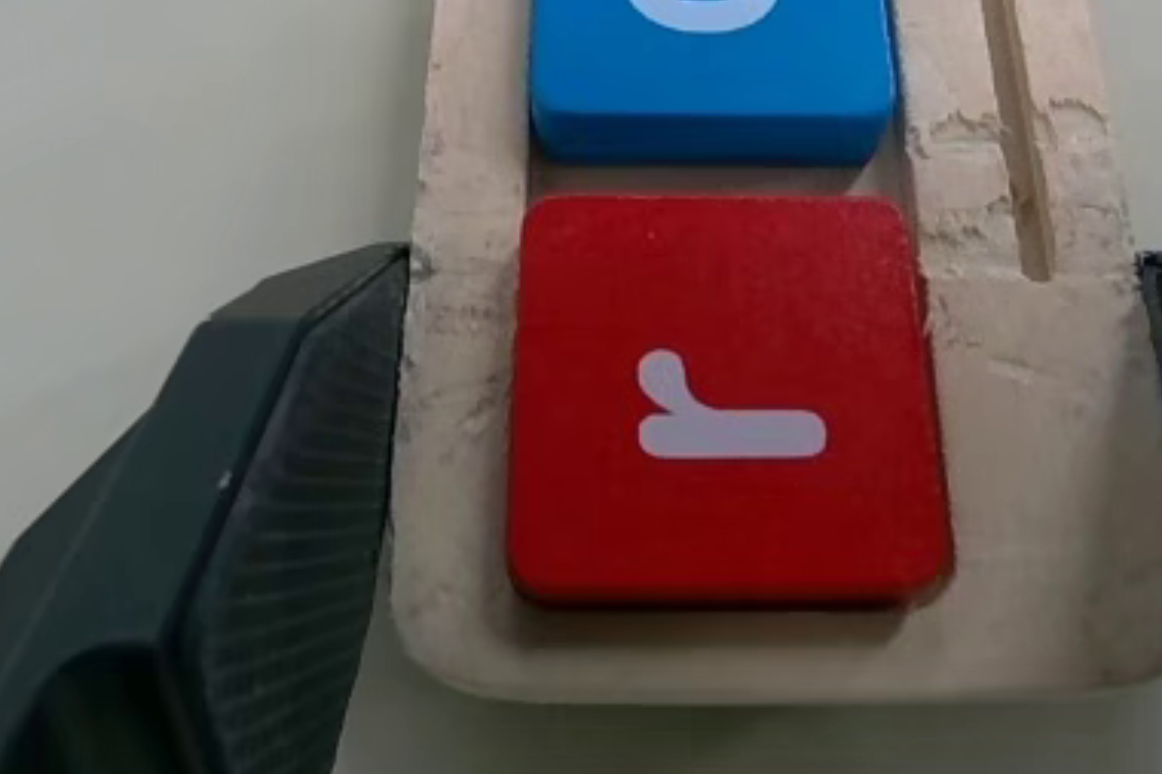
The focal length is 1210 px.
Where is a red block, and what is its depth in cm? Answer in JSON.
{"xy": [729, 445], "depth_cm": 8.8}
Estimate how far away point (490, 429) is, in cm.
9.2
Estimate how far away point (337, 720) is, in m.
0.077
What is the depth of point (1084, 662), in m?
0.087
